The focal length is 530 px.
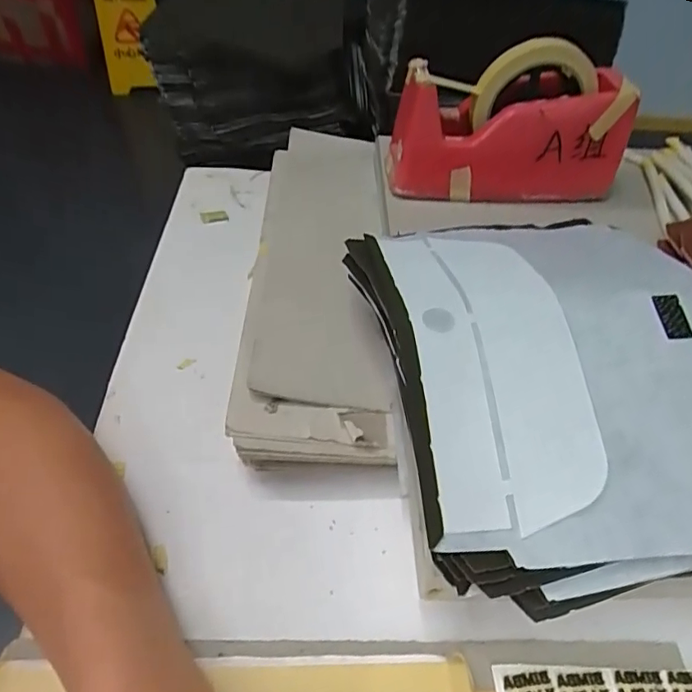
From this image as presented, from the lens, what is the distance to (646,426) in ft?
0.908

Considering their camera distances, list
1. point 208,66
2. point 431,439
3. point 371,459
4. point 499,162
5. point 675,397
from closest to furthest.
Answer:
1. point 431,439
2. point 675,397
3. point 371,459
4. point 499,162
5. point 208,66

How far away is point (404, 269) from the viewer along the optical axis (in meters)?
0.336

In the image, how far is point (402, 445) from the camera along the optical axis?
1.125 feet

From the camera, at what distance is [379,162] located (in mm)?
521

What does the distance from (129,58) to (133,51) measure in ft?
0.297

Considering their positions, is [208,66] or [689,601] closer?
[689,601]

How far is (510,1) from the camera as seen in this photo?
0.555m

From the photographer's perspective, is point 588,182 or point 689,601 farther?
point 588,182

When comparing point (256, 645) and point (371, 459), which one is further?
point (371, 459)

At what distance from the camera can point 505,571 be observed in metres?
0.247

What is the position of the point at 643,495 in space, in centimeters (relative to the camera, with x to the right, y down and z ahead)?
(14.7, 7.4, 26.3)

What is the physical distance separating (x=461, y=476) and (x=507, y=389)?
5.4 cm

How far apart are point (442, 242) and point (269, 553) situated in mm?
237

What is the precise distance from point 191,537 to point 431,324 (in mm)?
197

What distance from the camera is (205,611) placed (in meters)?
0.300

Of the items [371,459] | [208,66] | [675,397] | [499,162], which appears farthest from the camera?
[208,66]

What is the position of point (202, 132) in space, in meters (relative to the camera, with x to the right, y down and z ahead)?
(-0.159, -0.236, 0.589)

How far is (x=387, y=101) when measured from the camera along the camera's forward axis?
0.585 metres

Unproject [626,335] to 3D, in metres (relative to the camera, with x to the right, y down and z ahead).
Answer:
(0.160, -0.006, 0.303)

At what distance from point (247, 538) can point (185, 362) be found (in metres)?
0.151

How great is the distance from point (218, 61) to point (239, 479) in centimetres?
41.0

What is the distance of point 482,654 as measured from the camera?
0.293m
